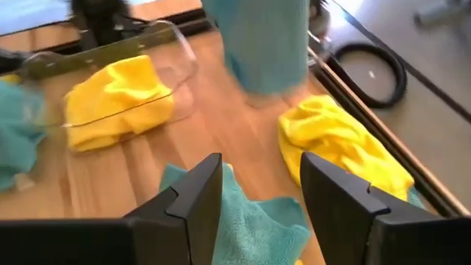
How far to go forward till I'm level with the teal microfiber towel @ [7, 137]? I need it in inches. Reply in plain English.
Moving straight along its axis, the tool tip reaches the level of the teal microfiber towel @ [7, 137] after 9.9 inches.
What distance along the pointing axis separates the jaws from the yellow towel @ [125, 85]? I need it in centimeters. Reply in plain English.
Along the tool axis, the yellow towel @ [125, 85] sits beyond the tool tip by 38.0 centimeters.
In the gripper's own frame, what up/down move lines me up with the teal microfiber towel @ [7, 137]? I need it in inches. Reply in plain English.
The up/down move of the end effector in its own frame that lines it up with the teal microfiber towel @ [7, 137] is 4.1 inches down.
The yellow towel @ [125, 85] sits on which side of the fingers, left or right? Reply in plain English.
To bring the tool in line with the yellow towel @ [125, 85], nudge it left.
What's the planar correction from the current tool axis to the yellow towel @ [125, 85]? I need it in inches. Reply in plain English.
Aligning the claw with the yellow towel @ [125, 85] in the end effector's frame takes 8.8 inches to the left and 2.3 inches down.
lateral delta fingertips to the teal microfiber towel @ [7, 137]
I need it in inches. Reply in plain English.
For the fingers to line up with the teal microfiber towel @ [7, 137], the hand should shift 13.8 inches to the left.
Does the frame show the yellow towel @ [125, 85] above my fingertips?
Yes.
